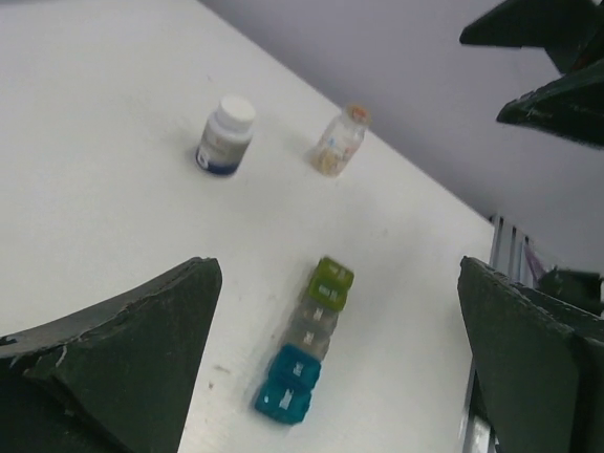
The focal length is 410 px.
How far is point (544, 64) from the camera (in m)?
0.606
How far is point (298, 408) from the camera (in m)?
0.327
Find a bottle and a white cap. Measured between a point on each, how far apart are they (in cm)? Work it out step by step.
Bottle: at (227, 135), depth ≈ 43.0 cm
White cap: at (236, 112), depth ≈ 42.4 cm
Difference in the image plane ≈ 2.5 cm
Depth difference = 43.0 - 42.4 = 0.6 cm
Straight-line distance = sqrt(difference in the image plane^2 + depth difference^2) = sqrt(2.5^2 + 0.6^2) = 2.6 cm
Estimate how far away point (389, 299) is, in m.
0.486
